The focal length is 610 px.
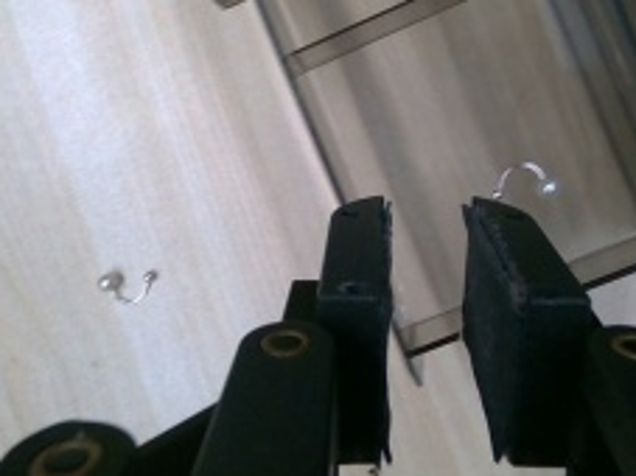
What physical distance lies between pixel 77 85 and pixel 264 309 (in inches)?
3.52

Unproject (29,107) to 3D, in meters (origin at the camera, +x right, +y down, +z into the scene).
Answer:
(-0.088, -0.040, 0.191)

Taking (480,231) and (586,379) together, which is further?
(480,231)

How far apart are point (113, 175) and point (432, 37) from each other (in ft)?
0.348

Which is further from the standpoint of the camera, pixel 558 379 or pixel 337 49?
pixel 337 49

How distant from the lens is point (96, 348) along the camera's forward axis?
19.2 cm

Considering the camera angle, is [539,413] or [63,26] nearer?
[539,413]

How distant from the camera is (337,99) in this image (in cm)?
18.4

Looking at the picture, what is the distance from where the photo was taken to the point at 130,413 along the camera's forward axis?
19.2 centimetres

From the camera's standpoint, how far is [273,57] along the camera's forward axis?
0.185 metres

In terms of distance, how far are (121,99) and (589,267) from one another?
0.499 ft

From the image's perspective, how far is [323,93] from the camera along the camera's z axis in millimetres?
185

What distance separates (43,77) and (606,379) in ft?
0.599

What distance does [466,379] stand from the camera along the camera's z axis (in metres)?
0.185

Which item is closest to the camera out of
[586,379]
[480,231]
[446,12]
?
[586,379]

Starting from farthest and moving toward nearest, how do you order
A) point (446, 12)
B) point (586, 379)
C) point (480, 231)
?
point (446, 12) → point (480, 231) → point (586, 379)

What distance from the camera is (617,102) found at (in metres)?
0.178

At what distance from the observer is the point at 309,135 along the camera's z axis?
0.608 feet

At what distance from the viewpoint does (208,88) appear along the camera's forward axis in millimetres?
187

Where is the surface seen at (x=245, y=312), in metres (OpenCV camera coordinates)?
(-0.021, 0.022, 0.189)

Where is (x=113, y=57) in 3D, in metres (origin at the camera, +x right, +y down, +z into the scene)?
(-0.062, -0.056, 0.189)

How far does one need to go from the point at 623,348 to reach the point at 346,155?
0.125m
